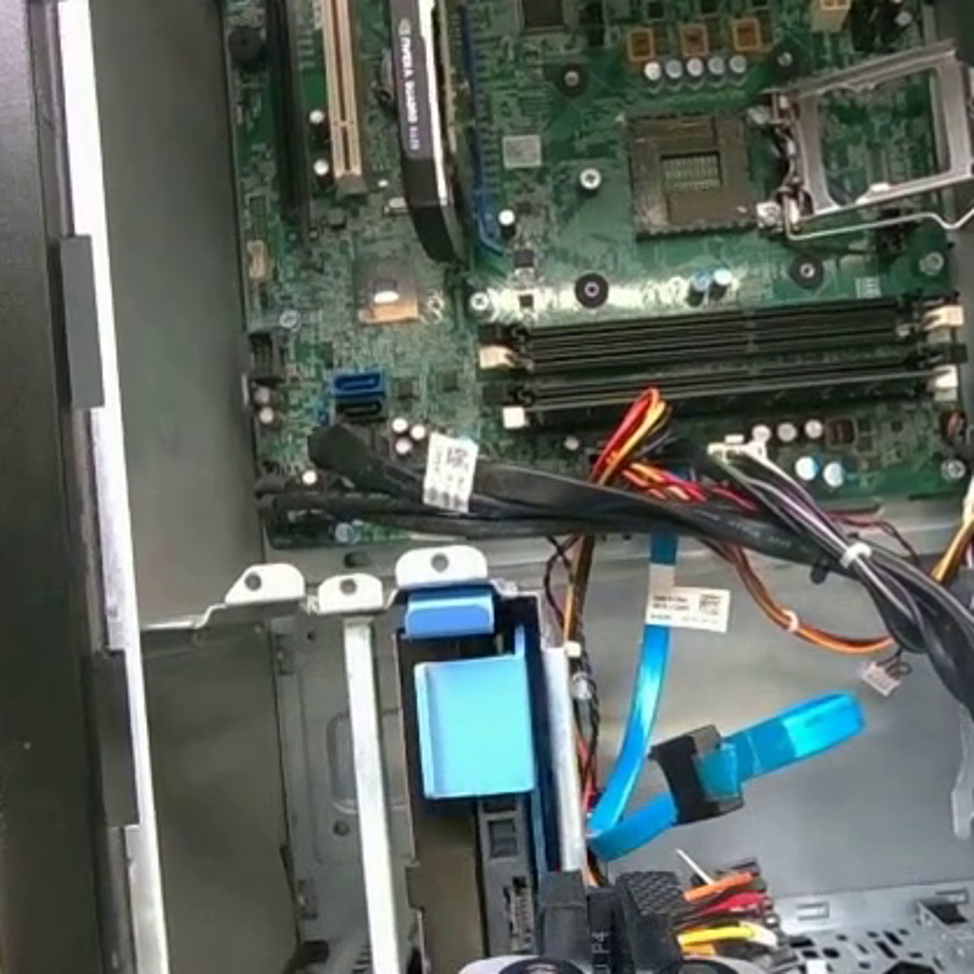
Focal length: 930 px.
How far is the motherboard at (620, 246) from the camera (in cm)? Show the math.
Physical size ≈ 24.2 cm
Edges: (243, 246), (949, 246)
Size in pixels = 949 − 243 = 706 px
Distance = focal length × physical size / size in pixels = 930 × 24.2 / 706 = 31.9 cm
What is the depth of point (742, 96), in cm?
31.8
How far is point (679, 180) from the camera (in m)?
0.318
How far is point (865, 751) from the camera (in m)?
0.331
